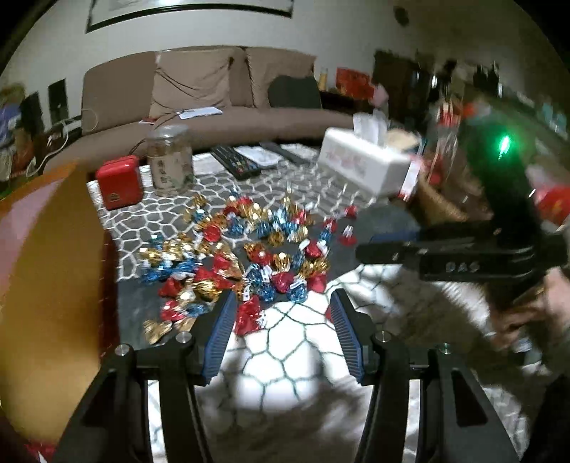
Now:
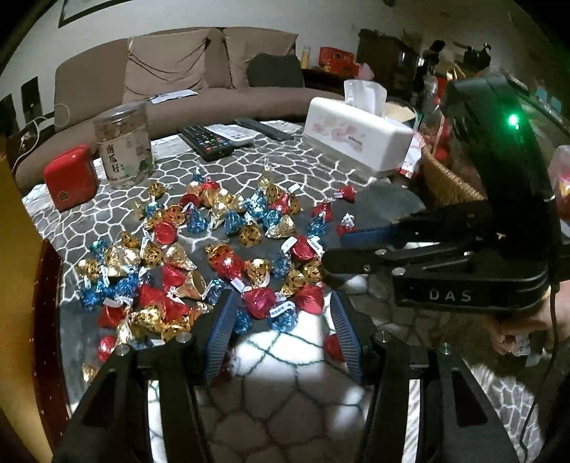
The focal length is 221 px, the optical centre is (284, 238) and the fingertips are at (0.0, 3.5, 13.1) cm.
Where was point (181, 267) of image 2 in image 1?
[226, 257]
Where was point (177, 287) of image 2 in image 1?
[224, 270]
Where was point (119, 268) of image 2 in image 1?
[178, 254]
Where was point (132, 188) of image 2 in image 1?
[177, 197]
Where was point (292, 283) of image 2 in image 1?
[305, 271]
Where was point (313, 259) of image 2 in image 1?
[320, 256]
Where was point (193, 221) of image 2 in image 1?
[233, 226]
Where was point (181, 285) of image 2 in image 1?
[227, 268]
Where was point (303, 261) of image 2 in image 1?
[313, 257]
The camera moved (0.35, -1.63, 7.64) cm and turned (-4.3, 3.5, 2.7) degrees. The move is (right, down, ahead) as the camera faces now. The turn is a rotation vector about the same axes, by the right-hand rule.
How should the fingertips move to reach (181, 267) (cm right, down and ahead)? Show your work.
In image 1: (226, 257)
Lens distortion: too large to triangulate
Depth ≈ 16.2 cm
Right of the camera ≈ -8.2 cm
Down from the camera ≈ 2.3 cm
From the fingertips = (right, down, depth) - fingertips = (-8.2, 2.3, 16.2) - (0.0, 3.5, 13.1) = (-8.2, -1.2, 3.1) cm
Between the fingers? no
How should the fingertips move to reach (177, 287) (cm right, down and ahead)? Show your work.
In image 1: (224, 270)
Lens distortion: too large to triangulate
Depth ≈ 14.7 cm
Right of the camera ≈ -7.9 cm
Down from the camera ≈ 3.6 cm
From the fingertips = (right, down, depth) - fingertips = (-7.9, 3.6, 14.7) - (0.0, 3.5, 13.1) = (-7.9, 0.1, 1.6) cm
Between the fingers? no
